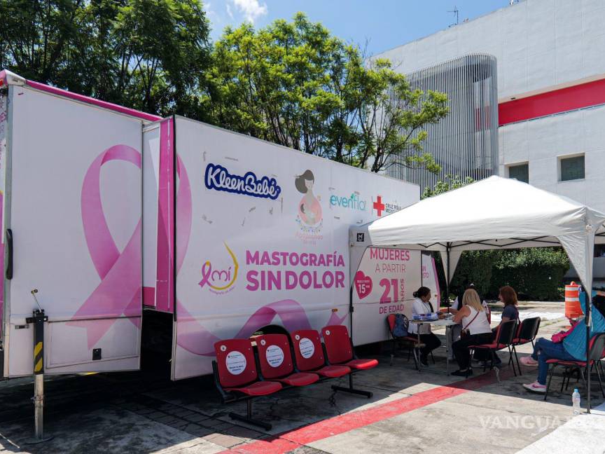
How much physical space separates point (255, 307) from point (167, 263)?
4.96 ft

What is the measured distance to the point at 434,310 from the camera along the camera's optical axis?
10684 mm

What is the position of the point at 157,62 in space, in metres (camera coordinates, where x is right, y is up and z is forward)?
(-4.20, 4.76, 14.69)

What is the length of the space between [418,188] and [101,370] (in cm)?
771

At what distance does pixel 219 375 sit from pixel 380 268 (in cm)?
461

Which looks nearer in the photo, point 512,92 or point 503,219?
point 503,219

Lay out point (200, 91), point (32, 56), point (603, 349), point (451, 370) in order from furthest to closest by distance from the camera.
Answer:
point (200, 91), point (32, 56), point (451, 370), point (603, 349)

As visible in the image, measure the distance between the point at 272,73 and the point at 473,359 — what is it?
12.4m

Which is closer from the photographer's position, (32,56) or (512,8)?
(32,56)

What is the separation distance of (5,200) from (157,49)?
9869 mm

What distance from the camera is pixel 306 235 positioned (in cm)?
774

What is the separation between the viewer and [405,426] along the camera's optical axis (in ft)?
18.6

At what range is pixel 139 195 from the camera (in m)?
6.09

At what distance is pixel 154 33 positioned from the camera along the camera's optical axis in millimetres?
13661

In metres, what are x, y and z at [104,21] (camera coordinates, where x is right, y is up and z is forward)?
(-5.52, 5.74, 14.18)

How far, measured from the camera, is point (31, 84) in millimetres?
5233

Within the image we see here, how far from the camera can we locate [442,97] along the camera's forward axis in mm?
20747

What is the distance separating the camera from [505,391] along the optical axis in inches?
286

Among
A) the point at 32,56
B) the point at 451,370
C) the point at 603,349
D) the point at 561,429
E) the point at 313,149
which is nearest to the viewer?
the point at 561,429

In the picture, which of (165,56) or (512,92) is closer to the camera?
(165,56)

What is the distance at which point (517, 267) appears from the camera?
23.9 meters

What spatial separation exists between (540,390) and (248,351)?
13.3ft

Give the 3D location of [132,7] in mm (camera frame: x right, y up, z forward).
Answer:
(-4488, 5798, 13438)
